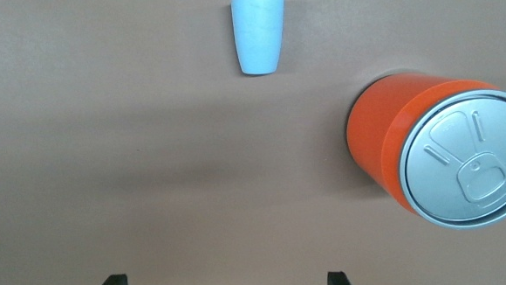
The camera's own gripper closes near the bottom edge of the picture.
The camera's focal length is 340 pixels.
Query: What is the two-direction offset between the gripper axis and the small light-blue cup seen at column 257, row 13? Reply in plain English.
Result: Go 0.9 inches right and 8.4 inches up.
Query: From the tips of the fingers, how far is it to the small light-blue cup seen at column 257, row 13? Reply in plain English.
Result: The gap is 15.1 inches.
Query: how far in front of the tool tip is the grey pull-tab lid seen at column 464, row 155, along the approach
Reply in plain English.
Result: 8.4 inches.
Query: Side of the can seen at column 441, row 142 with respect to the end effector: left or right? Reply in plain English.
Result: The can seen at column 441, row 142? right.
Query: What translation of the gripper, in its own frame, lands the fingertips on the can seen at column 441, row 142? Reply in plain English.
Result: Move 8.9 inches right, 1.9 inches up and 8.4 inches forward.
